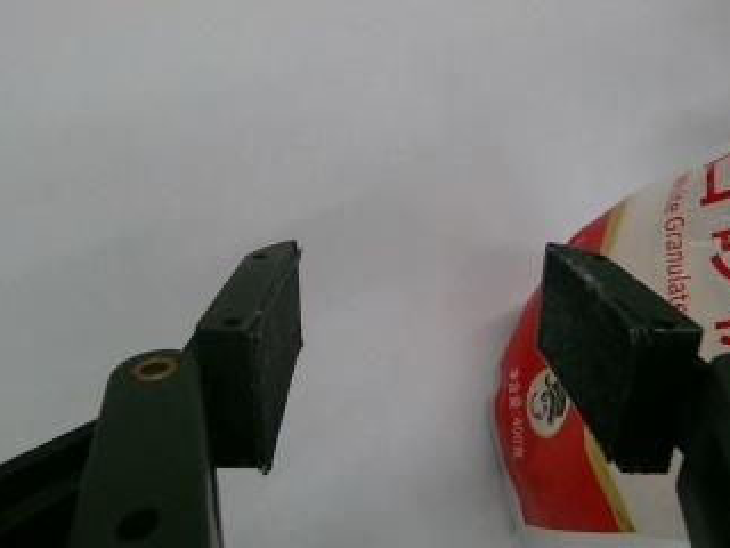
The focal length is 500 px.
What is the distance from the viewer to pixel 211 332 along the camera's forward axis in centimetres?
7.3

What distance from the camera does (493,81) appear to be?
27.4 centimetres

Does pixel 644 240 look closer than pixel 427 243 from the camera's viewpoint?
Yes

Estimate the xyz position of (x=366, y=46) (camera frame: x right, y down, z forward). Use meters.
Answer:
(0.001, -0.119, 0.258)

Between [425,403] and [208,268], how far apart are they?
3.83 inches

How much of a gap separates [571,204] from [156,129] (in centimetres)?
20.1

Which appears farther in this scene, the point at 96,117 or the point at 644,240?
the point at 96,117

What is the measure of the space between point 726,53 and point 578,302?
38.2 centimetres

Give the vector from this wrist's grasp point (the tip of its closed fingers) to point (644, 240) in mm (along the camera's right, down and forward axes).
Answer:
(70, -12, 32)

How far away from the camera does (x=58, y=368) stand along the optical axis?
0.163 meters

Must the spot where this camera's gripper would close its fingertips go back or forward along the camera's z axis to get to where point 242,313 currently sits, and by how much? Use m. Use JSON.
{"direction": "back", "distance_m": 0.034}

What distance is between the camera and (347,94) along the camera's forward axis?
0.792ft

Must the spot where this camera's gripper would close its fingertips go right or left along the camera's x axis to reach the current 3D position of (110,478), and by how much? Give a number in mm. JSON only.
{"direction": "left", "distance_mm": 38}

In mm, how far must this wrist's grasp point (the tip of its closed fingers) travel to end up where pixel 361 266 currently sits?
96

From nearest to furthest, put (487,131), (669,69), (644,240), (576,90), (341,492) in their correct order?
(644,240)
(341,492)
(487,131)
(576,90)
(669,69)

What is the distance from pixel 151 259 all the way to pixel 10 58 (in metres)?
0.107

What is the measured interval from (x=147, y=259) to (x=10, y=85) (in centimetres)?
9.4

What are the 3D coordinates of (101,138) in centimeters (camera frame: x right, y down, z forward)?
(-10.6, -5.5, 19.9)

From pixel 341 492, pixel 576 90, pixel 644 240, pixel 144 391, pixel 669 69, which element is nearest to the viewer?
pixel 144 391

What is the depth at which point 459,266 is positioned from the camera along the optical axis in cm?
21.9

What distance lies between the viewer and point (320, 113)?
23.3 centimetres

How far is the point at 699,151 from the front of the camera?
30.0 cm

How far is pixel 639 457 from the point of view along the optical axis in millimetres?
76

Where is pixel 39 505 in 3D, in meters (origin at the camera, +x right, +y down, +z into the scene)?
(-0.041, 0.029, 0.062)

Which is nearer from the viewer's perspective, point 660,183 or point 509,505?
point 660,183

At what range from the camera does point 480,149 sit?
251 millimetres

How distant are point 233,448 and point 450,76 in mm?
242
